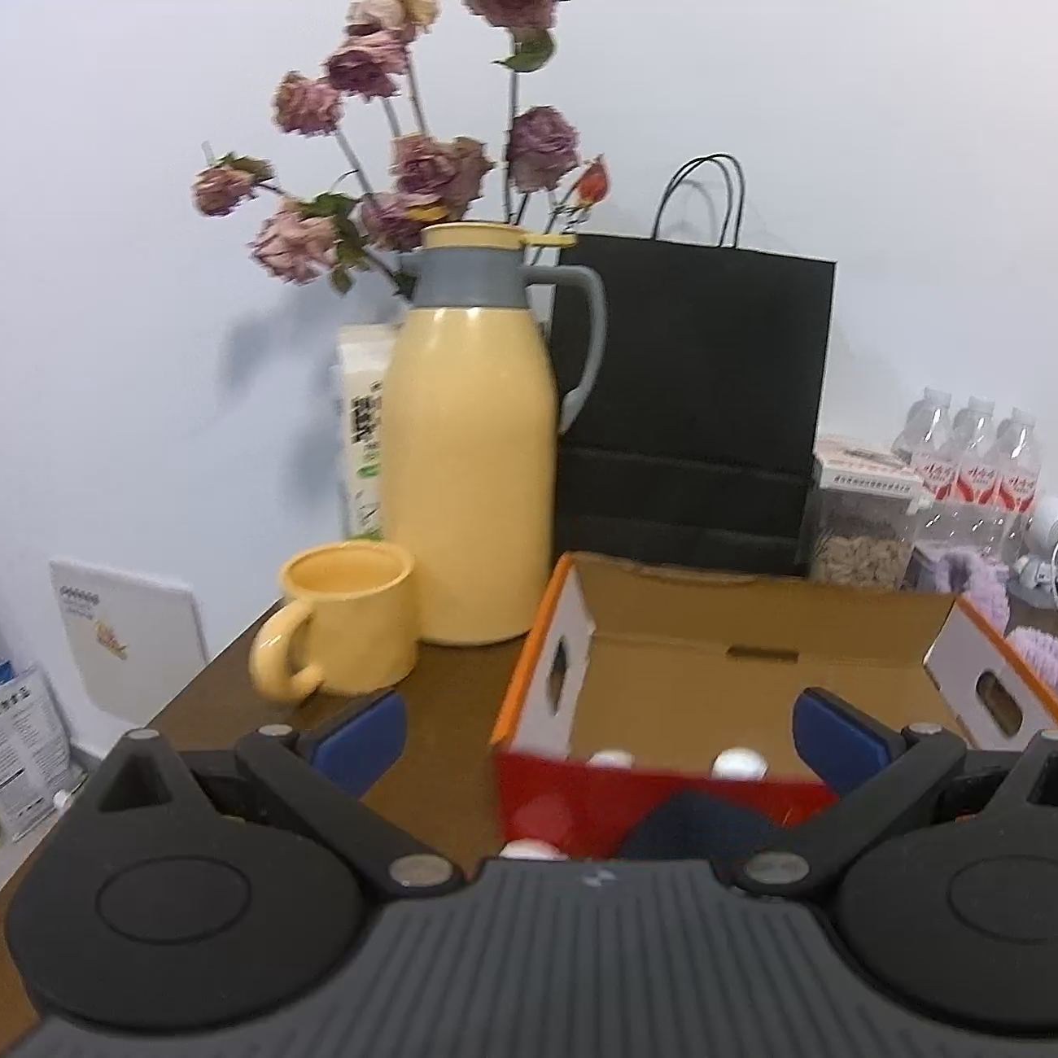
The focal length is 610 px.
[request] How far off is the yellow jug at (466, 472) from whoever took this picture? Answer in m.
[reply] 0.415 meters
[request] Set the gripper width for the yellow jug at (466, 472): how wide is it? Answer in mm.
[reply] 131 millimeters
